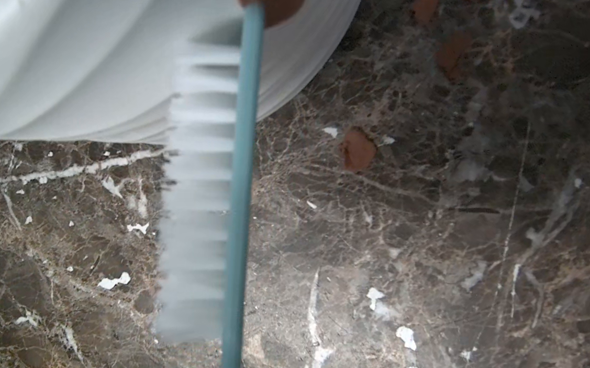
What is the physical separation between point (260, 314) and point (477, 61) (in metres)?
0.172

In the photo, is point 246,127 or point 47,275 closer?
point 246,127

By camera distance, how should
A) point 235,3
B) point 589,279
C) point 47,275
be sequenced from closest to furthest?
point 235,3
point 589,279
point 47,275

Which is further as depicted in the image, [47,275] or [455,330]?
[47,275]

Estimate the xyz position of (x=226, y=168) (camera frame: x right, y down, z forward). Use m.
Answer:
(-0.015, -0.003, 0.074)

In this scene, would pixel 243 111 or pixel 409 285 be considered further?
pixel 409 285

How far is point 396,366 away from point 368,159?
0.354 ft

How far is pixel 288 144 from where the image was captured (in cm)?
21.2

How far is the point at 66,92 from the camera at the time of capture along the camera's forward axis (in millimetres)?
62

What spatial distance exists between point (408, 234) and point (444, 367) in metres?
0.068

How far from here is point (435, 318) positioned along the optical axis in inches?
8.02

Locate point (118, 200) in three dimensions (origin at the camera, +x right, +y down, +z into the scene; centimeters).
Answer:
(-12.6, 1.1, 23.1)

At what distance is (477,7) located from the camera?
0.195 meters

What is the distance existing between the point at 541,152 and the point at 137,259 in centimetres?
23.5

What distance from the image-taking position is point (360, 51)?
20.4 cm

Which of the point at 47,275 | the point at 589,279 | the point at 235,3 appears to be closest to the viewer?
the point at 235,3

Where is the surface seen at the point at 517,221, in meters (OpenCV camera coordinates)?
(0.104, 0.018, 0.196)

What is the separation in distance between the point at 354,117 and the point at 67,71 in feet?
0.543

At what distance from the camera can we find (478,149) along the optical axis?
0.198 metres

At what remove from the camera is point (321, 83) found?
8.16 inches

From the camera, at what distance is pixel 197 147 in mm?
72

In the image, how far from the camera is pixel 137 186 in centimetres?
22.8

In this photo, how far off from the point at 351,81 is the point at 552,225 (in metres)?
0.114
